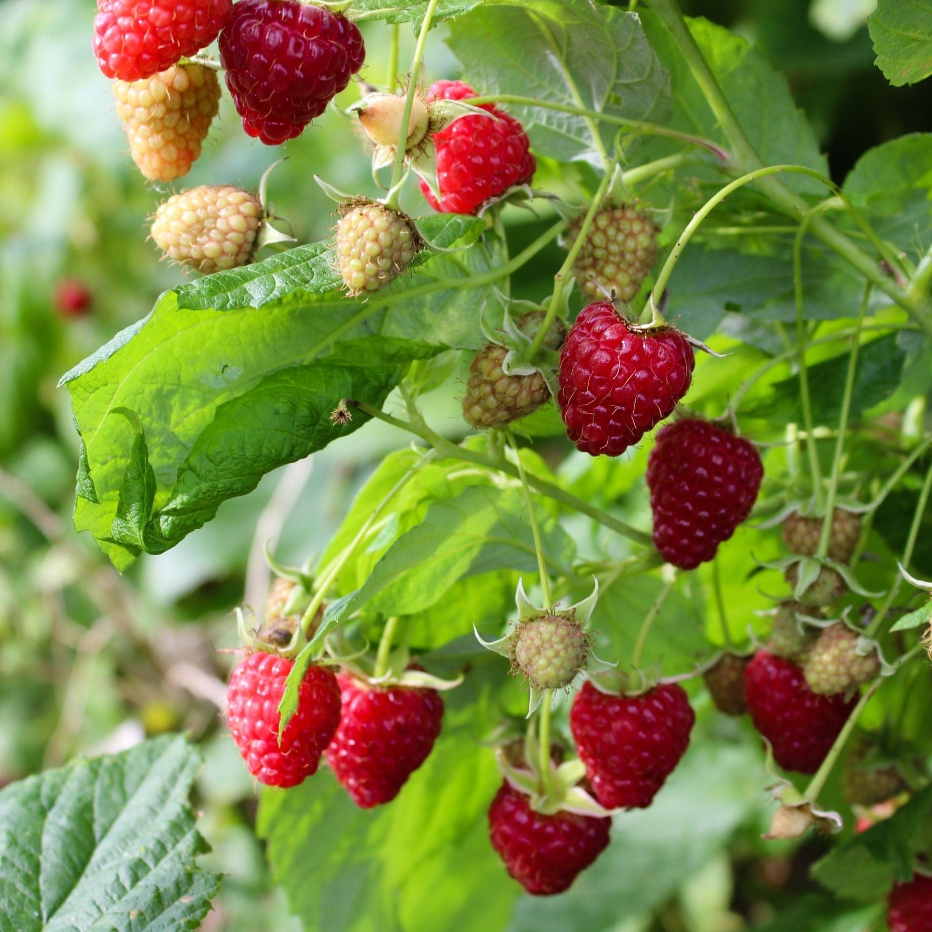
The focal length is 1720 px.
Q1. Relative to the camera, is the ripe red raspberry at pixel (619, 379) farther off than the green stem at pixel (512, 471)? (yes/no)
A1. No.

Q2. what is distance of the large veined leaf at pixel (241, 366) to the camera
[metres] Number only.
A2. 0.273

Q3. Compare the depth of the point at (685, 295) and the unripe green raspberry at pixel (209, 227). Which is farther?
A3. point at (685, 295)

